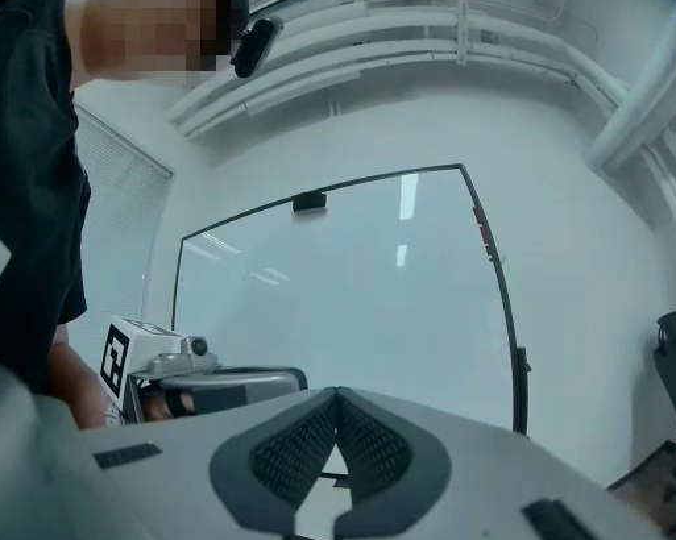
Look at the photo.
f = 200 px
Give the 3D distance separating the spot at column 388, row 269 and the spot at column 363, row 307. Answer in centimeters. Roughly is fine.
13
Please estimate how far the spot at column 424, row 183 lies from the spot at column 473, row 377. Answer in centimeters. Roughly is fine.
59
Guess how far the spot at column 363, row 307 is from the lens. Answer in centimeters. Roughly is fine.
54
